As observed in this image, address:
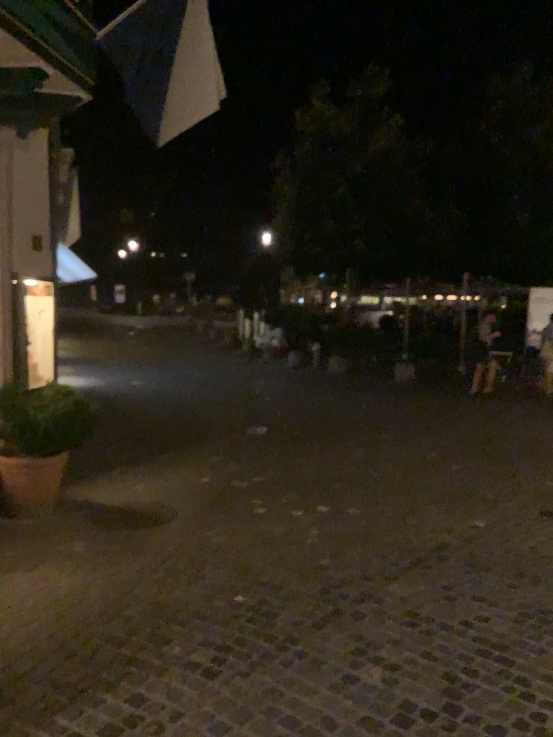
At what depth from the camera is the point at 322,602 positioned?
3490 mm

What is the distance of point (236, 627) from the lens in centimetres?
317

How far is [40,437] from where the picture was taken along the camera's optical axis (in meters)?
4.66

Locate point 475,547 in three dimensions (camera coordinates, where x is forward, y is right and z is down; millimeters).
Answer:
(4406, 1417, 1323)

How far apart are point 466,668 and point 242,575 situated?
4.71 feet

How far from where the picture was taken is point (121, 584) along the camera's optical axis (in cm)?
366

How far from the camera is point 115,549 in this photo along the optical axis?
4.19 meters

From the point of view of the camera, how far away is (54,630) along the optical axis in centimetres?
311

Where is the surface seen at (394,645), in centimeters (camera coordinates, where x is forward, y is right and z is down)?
(306, 59, 140)

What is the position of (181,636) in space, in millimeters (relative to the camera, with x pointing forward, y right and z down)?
(3082, -466, 1368)

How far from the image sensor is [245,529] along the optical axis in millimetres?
4641

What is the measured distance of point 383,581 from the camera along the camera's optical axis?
12.4ft

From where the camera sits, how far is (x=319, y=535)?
454 centimetres

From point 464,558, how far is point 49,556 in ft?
9.02
